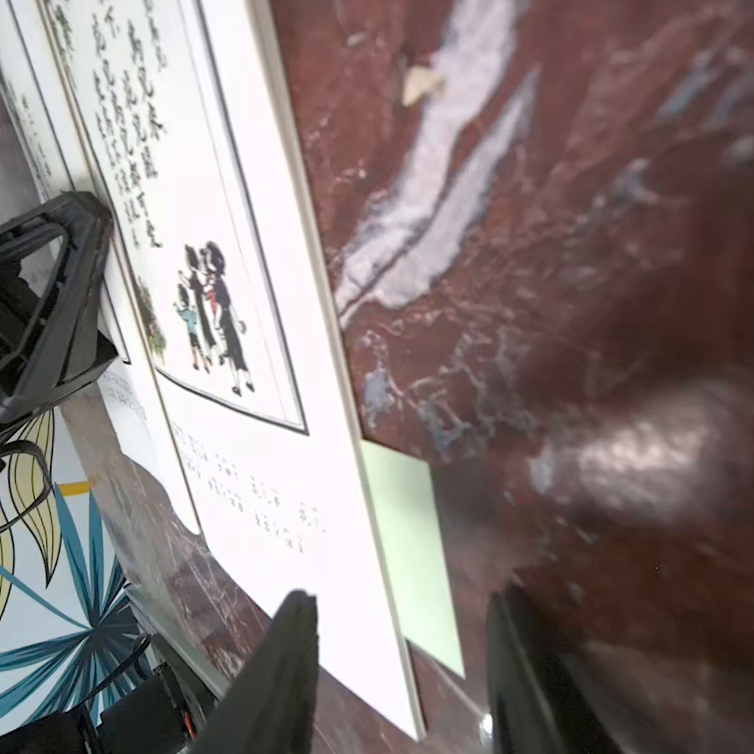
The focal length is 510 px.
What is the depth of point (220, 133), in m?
0.12
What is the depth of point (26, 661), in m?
0.65
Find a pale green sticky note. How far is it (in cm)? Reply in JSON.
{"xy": [413, 555], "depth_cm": 11.6}
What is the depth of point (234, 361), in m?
0.15
